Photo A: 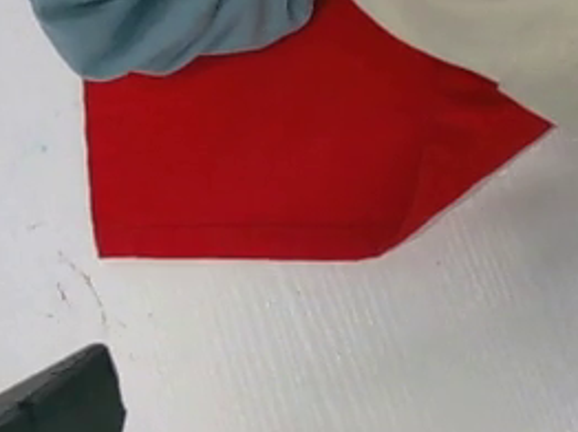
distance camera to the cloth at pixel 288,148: 0.36 m
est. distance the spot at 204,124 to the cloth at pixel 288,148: 0.04 m
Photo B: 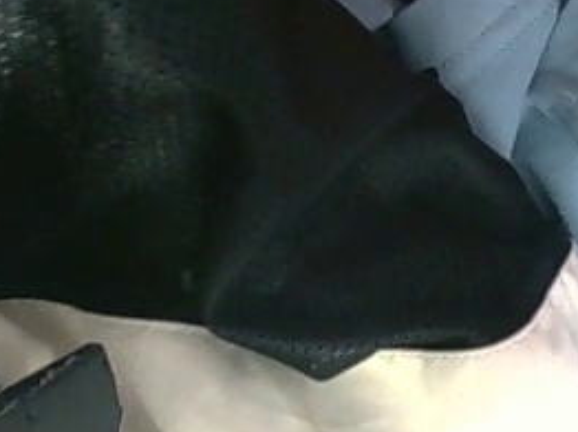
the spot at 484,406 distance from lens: 0.18 m
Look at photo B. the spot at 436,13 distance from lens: 0.18 m
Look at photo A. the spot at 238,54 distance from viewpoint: 0.36 m
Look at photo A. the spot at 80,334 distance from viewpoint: 0.41 m
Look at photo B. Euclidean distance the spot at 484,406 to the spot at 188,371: 0.06 m
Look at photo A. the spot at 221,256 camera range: 0.38 m
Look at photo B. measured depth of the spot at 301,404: 0.18 m
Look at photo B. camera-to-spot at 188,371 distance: 0.18 m
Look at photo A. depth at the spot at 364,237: 0.34 m
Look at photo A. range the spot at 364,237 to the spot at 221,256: 0.07 m
